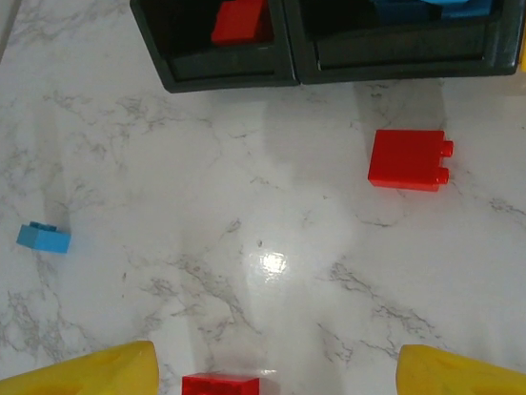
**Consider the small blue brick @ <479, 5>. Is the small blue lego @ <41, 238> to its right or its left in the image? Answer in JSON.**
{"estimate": "left"}

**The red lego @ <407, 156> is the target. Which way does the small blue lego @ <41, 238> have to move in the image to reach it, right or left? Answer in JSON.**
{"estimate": "right"}

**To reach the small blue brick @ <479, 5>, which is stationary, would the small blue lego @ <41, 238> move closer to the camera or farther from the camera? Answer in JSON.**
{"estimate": "closer"}

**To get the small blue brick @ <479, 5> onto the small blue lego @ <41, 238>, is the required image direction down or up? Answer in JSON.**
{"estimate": "down"}

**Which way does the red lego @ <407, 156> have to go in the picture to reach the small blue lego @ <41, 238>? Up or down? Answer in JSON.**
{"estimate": "down"}

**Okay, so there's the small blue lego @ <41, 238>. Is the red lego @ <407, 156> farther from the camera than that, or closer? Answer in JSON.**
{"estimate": "closer"}

